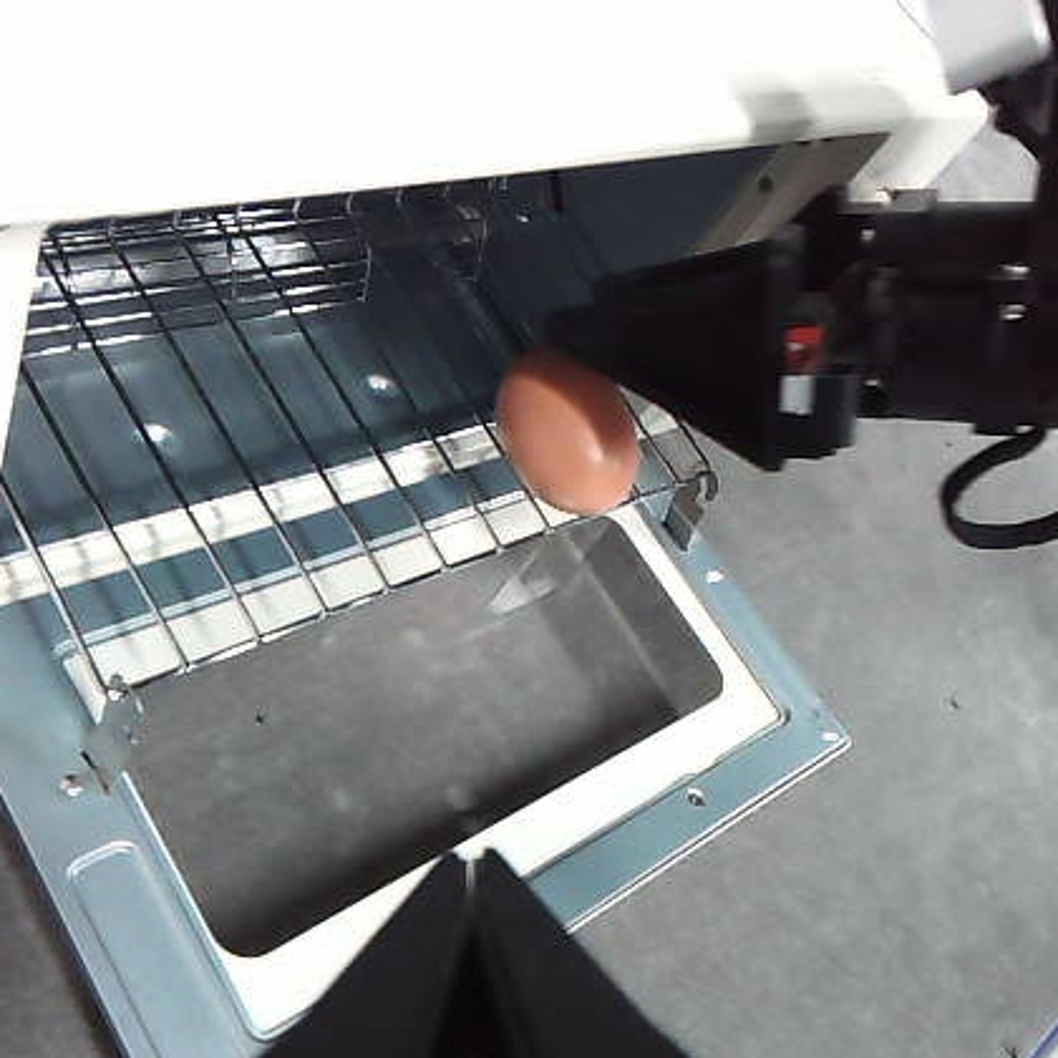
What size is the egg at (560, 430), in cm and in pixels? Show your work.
True size ~ 5.3 cm
Edge pixels: (496, 398), (636, 468)
Size in pixels = sqrt((636 - 496)**2 + (468 - 398)**2) = 157 px
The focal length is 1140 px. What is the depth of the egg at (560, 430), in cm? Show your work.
Depth = focal length * true size / size in pixels = 1140 * 5.3 / 157 = 38.5 cm
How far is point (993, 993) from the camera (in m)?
0.472
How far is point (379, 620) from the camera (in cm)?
43.6
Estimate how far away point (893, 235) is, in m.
0.316
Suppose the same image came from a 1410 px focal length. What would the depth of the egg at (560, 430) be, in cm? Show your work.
Depth = focal length * true size / size in pixels = 1410 * 5.3 / 157 = 47.6 cm
